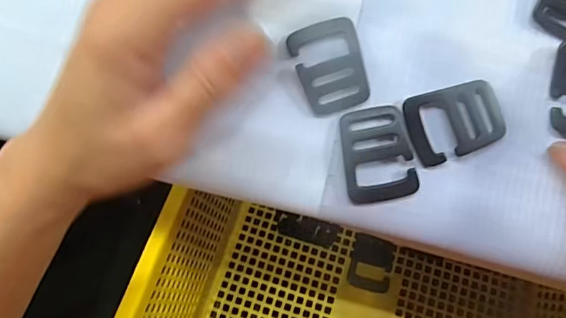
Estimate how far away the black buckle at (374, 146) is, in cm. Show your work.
Opposite edges: (369, 108), (386, 201)
Physical size ≈ 4.4 cm
Size in the image = √((386 - 369)² + (201 - 108)²) = 95 px
Focal length ≈ 450 px
Distance = focal length · physical size / size in the image = 450 · 4.4 / 95 = 20.8 cm
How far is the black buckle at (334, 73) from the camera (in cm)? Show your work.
Opposite edges: (315, 23), (344, 110)
Physical size ≈ 4.4 cm
Size in the image = √((344 - 315)² + (110 - 23)²) = 92 px
Distance = focal length · physical size / size in the image = 450 · 4.4 / 92 = 21.5 cm
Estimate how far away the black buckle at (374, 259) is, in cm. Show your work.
Opposite edges: (375, 237), (366, 291)
Physical size ≈ 4.5 cm
Size in the image = √((375 - 366)² + (291 - 237)²) = 55 px
Distance = focal length · physical size / size in the image = 450 · 4.5 / 55 = 36.8 cm
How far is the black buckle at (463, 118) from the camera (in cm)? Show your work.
Opposite edges: (409, 137), (500, 106)
Physical size ≈ 4.5 cm
Size in the image = √((500 - 409)² + (137 - 106)²) = 96 px
Distance = focal length · physical size / size in the image = 450 · 4.5 / 96 = 21.1 cm
